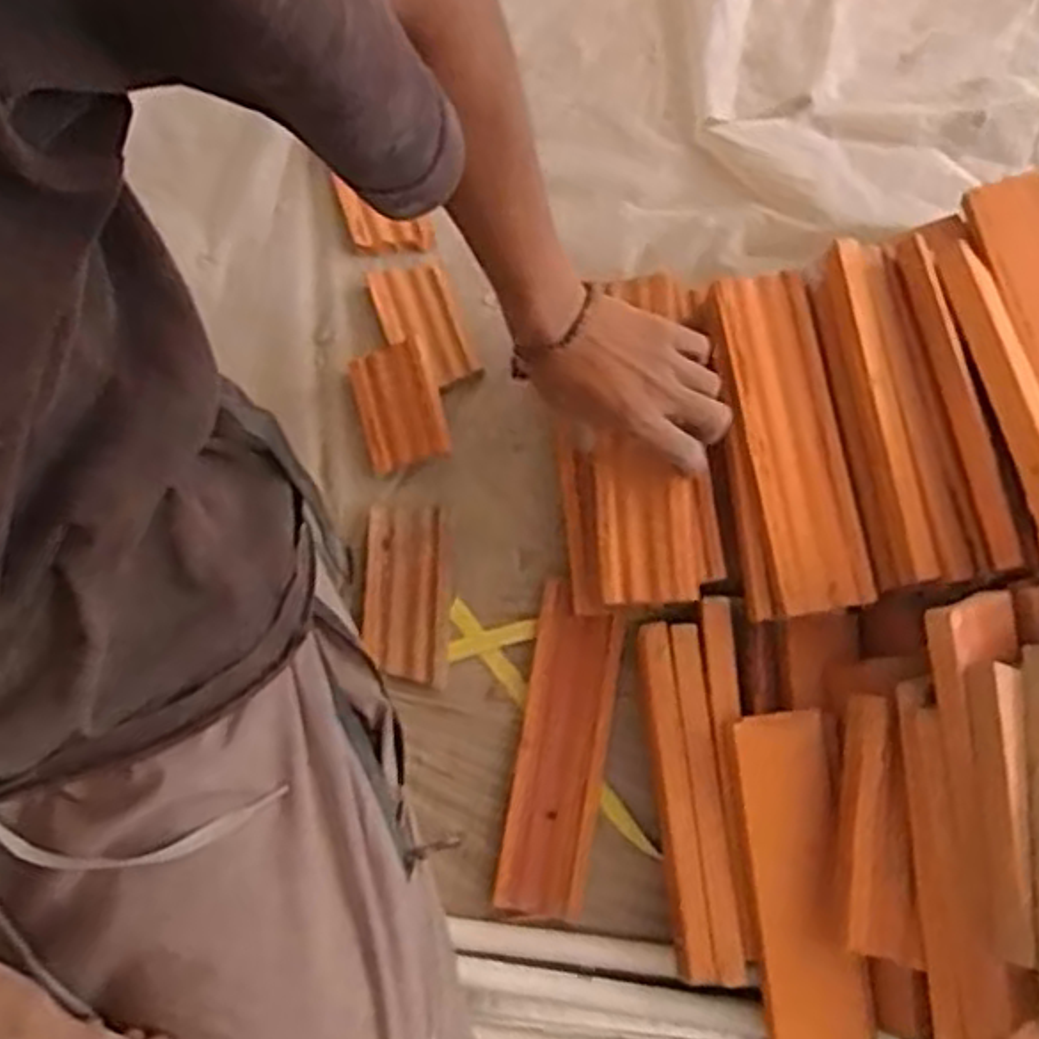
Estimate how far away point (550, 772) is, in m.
0.737
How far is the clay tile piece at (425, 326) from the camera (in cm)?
81.7
